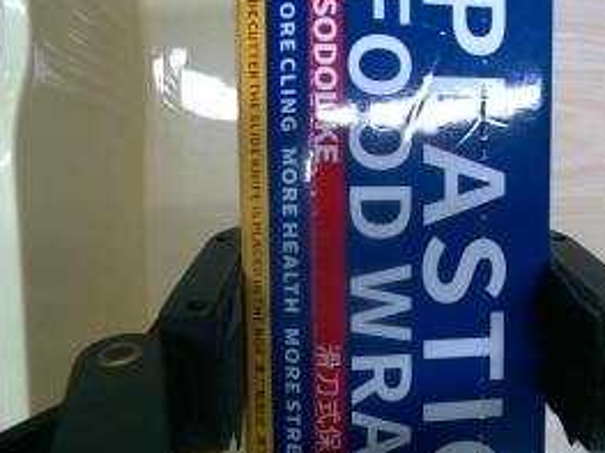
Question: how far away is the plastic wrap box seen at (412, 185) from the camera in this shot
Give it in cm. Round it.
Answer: I'd say 8cm.

